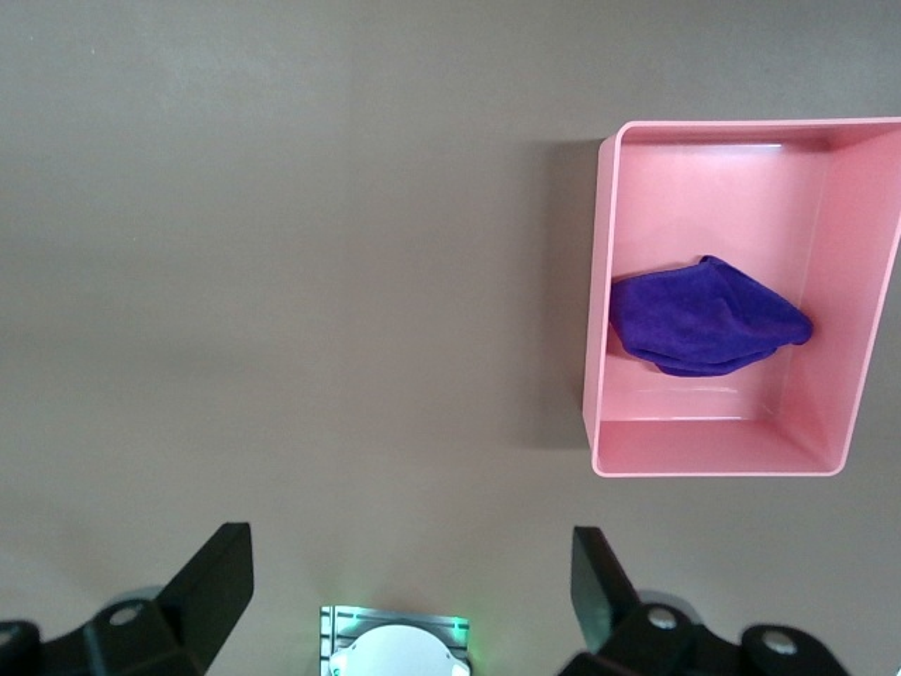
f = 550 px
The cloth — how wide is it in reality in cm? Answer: 11.9 cm
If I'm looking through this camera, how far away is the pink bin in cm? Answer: 47.9 cm
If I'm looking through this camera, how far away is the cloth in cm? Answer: 54.2 cm
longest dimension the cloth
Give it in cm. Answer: 17.3 cm
